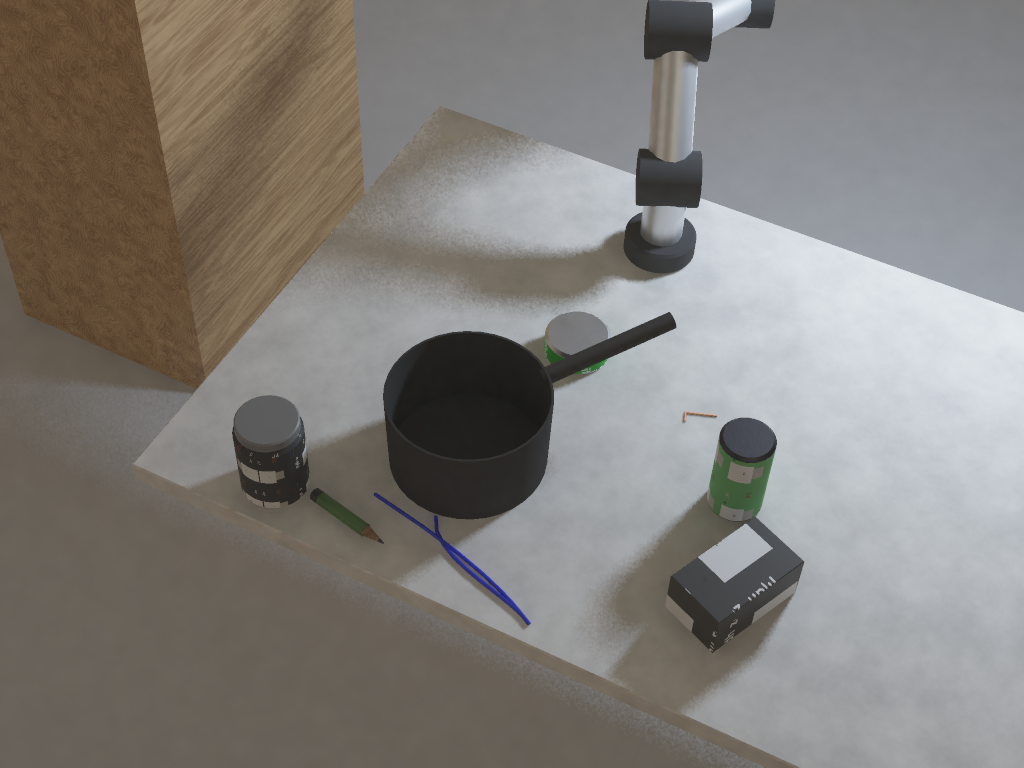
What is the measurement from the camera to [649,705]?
1702 millimetres

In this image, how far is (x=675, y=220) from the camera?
2074 mm

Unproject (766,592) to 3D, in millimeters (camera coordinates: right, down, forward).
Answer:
(281, 230, 1726)

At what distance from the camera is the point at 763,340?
2046mm

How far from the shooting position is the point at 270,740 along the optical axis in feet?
8.005

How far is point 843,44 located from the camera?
3.641 meters

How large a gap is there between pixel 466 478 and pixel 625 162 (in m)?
1.698

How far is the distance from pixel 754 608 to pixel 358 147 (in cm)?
163.9

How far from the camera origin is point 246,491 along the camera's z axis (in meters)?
1.839

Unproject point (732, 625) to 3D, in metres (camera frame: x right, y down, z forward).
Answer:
(0.243, 0.266, 1.721)

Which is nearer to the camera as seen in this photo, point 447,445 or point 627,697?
point 627,697

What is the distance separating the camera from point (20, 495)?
2.734 m

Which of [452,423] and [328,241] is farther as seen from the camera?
[328,241]

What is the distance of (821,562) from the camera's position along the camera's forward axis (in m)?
1.819

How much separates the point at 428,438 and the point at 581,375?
0.221 metres

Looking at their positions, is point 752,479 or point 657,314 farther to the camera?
point 657,314

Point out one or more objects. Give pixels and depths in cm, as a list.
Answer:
- jar (271, 451): 176.7 cm

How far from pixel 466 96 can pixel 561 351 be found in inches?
64.04
